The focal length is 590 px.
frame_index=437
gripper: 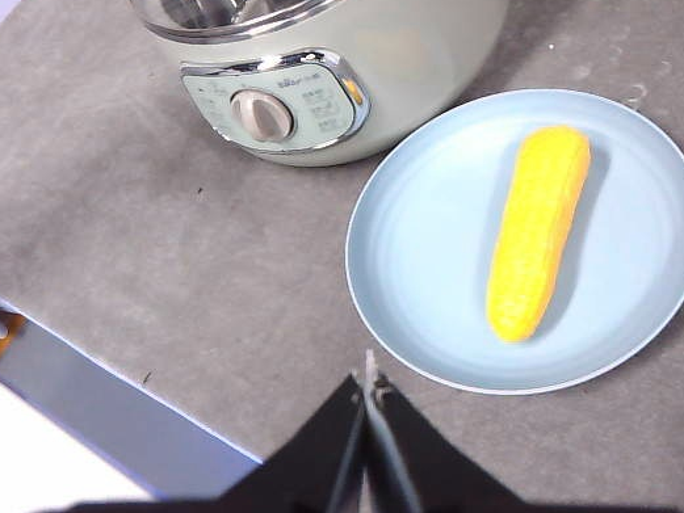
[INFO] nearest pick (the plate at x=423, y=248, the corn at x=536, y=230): the corn
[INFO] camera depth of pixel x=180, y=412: 0.395 meters
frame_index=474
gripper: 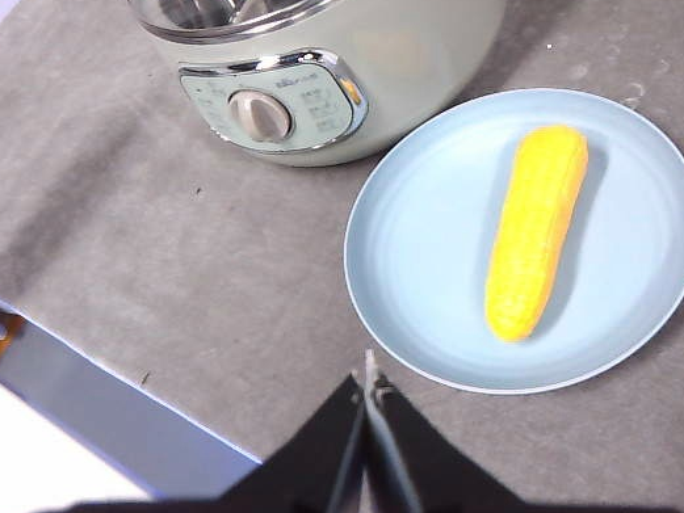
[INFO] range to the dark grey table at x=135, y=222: 0.504 meters
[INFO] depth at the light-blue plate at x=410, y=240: 0.383 meters
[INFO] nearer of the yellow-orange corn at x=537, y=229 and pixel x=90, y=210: the yellow-orange corn at x=537, y=229
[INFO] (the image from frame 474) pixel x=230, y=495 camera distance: 0.078 meters
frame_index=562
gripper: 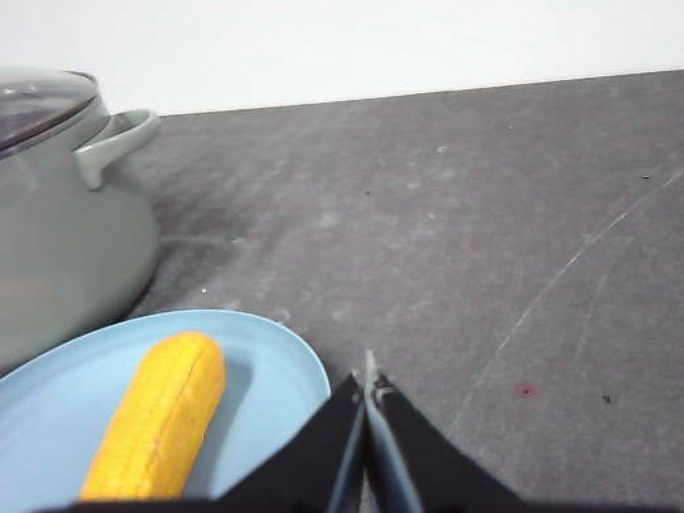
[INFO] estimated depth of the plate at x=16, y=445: 0.311 meters
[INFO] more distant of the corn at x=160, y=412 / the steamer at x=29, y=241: the steamer
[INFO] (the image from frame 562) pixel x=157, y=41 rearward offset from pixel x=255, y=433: 0.499 meters
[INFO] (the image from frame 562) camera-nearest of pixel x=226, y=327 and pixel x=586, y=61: pixel x=226, y=327
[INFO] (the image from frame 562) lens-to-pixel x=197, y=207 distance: 0.552 meters
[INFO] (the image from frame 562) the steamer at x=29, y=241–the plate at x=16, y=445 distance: 0.106 meters
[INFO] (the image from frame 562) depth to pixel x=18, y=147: 0.317 meters
